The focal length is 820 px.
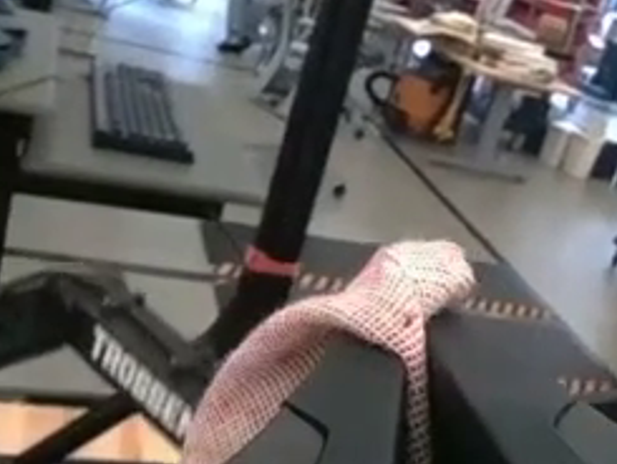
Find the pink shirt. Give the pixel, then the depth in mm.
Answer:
(338, 313), 94 mm

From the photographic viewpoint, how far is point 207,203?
4.070 ft

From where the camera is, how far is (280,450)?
2.62 inches

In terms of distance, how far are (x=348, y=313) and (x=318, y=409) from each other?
2.1cm

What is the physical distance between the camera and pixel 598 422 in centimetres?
7.0

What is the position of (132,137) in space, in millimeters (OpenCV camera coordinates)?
(-274, -148, 1280)

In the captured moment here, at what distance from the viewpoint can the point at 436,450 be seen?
8.4cm

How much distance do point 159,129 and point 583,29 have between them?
4.304 m

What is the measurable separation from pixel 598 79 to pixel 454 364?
17.840ft

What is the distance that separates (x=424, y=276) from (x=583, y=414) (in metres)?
0.031

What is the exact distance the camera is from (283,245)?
721 mm

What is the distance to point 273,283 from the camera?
0.744m

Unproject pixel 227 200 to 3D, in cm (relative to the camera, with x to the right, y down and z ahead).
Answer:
(-12.0, -4.9, 124.4)

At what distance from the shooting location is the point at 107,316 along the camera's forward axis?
1.698ft

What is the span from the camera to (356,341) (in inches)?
3.56
